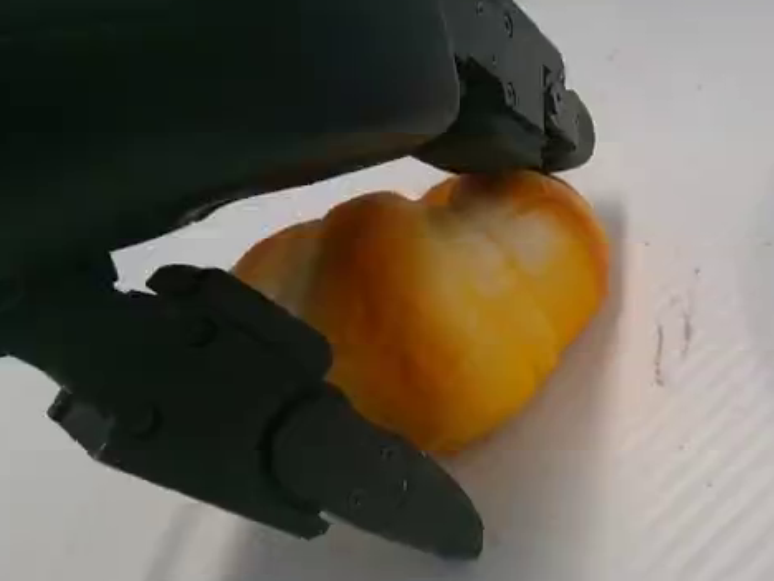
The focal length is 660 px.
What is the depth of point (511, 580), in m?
0.136
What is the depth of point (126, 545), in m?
0.181
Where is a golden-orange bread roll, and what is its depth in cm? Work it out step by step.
Position in the image: (447, 298)
Endpoints: (371, 194), (542, 383)
Size in pixels = √((542 − 371)² + (383 − 194)²) = 255 px
True size ≈ 5.7 cm
Depth = focal length × true size ÷ size in pixels = 660 × 5.7 ÷ 255 = 14.8 cm
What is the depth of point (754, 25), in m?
0.280
